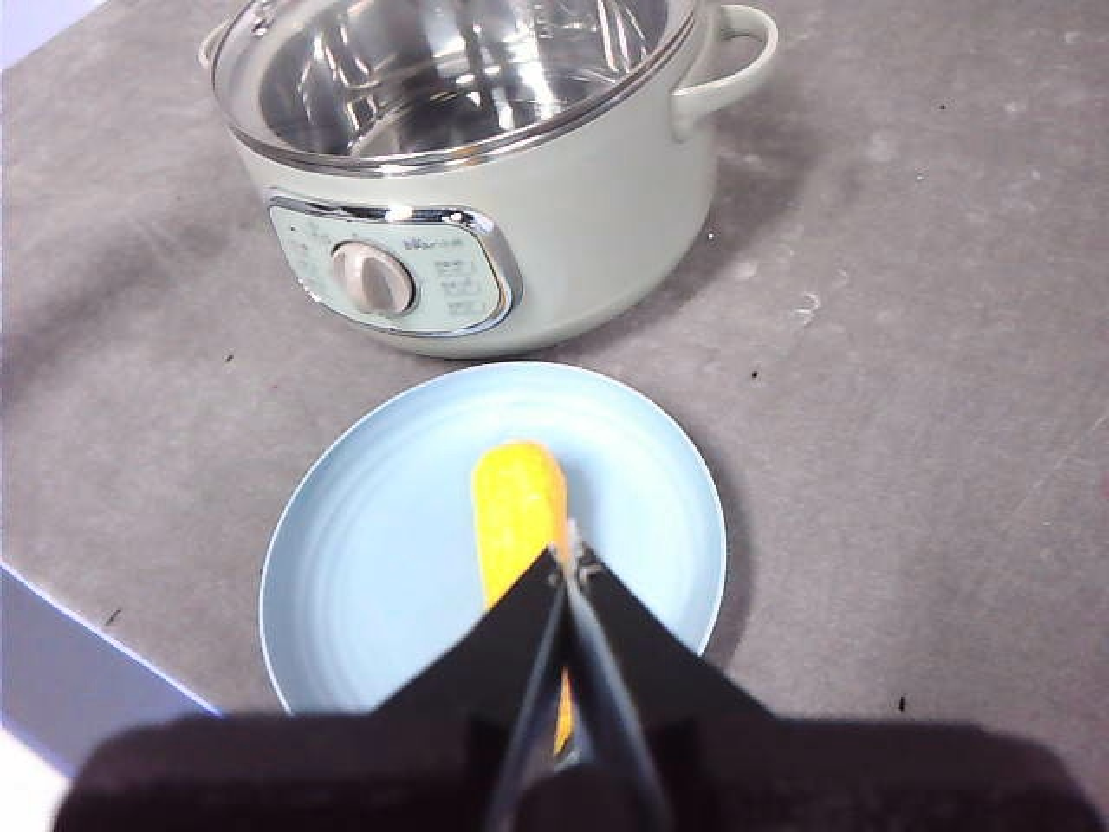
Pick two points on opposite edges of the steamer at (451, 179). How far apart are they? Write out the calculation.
True size ≈ 22.3 cm
Endpoints: (250, 179), (713, 179)
Size in the image = 713 - 250 = 463 px
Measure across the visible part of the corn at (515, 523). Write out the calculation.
True size ≈ 4.0 cm
Endpoints: (474, 527), (568, 518)
Size in the image = √((568 - 474)² + (527 - 518)²) = 94 px
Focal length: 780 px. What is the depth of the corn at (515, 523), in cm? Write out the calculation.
Depth = focal length · true size / size in the image = 780 · 4.0 / 94 = 33.2 cm
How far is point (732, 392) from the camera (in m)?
0.390
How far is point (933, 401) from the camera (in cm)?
36.7
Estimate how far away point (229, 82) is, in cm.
38.3
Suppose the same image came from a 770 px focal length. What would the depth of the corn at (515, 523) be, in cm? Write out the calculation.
Depth = focal length · true size / size in the image = 770 · 4.0 / 94 = 32.8 cm
